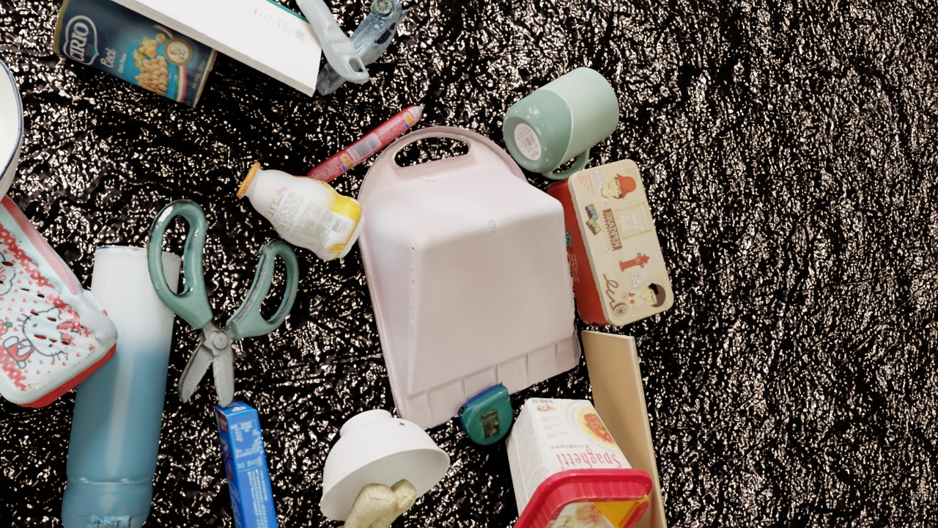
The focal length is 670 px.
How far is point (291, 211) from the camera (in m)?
0.573
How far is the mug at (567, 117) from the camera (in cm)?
73.5
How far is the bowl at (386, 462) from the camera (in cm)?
60.6
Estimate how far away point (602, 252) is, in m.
0.700
